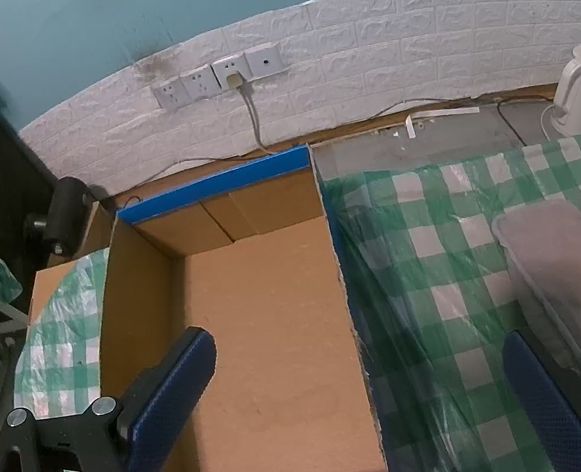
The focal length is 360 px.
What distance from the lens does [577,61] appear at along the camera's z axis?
579 mm

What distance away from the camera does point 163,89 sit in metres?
0.82

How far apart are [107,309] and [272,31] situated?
0.67 metres

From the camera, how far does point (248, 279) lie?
401 mm

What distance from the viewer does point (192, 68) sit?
30.69 inches

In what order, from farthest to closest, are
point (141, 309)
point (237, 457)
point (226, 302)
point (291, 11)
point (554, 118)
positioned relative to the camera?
1. point (554, 118)
2. point (291, 11)
3. point (226, 302)
4. point (141, 309)
5. point (237, 457)

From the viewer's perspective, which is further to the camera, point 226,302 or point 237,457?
point 226,302

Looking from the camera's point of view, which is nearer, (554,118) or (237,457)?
(237,457)

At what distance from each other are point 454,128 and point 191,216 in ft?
2.64

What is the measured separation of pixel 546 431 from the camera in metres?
0.06

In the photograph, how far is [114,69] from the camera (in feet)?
2.44

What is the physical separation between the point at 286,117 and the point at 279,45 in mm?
220

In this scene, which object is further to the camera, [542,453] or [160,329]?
[160,329]

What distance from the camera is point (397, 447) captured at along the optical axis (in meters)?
0.26

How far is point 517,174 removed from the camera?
0.36m

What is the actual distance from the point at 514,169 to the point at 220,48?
67.8 centimetres

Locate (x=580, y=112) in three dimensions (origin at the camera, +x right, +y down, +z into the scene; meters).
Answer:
(0.749, -0.331, 0.674)

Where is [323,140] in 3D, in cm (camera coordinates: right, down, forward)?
(8.8, -27.1, 98.9)

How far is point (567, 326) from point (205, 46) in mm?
841

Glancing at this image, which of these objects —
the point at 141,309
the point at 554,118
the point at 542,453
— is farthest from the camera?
the point at 554,118

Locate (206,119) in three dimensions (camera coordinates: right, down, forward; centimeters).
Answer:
(-23.4, -30.6, 91.1)

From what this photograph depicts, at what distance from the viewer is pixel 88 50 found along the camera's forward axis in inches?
26.94

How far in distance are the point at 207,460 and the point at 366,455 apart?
0.530ft
